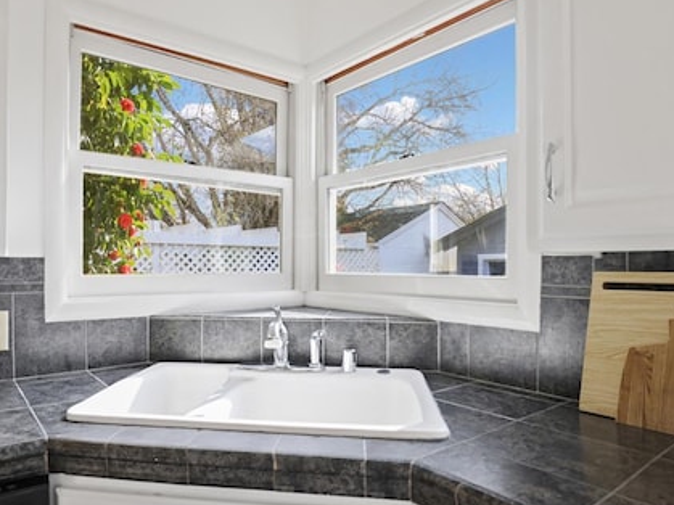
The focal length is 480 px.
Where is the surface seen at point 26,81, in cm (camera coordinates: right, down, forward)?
(-96, -53, 142)

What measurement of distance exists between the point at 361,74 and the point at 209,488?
1640 mm

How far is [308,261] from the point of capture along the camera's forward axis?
83.2 inches

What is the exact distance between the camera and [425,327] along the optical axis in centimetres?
160

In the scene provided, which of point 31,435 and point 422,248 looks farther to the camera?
point 422,248

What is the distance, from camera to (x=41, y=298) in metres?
1.43

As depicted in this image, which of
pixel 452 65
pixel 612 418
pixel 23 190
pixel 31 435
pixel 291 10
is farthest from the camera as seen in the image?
pixel 291 10

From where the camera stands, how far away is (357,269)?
1985 millimetres

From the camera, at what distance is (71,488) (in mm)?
932

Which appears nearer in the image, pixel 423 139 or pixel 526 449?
pixel 526 449

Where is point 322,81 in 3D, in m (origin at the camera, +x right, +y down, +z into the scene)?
(-0.07, -0.75, 2.13)

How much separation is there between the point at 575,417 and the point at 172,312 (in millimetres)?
1288

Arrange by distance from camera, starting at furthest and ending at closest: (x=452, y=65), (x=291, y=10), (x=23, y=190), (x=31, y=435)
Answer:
1. (x=291, y=10)
2. (x=452, y=65)
3. (x=23, y=190)
4. (x=31, y=435)

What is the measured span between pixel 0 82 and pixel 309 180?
119 cm

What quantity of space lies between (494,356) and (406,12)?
1.19m

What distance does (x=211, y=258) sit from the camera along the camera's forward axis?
1913mm

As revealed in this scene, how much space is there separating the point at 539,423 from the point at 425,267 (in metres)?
0.75

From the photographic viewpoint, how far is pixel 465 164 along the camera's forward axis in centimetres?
164

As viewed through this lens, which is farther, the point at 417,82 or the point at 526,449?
the point at 417,82

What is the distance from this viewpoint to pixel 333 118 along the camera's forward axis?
2.12 metres

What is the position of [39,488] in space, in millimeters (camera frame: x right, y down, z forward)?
(-609, 482, 908)

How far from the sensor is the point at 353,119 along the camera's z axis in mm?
2054

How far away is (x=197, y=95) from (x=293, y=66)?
1.44ft
